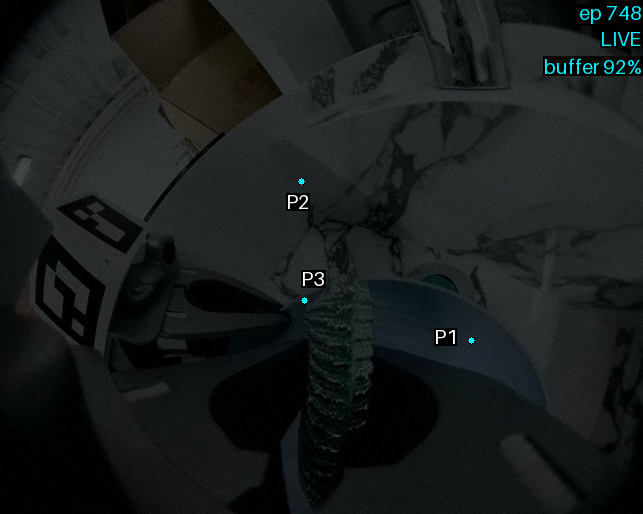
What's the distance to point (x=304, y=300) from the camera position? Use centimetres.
14.4
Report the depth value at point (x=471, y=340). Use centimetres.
7.8
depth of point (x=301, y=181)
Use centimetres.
20.6
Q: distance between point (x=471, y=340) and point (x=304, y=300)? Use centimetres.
13.1
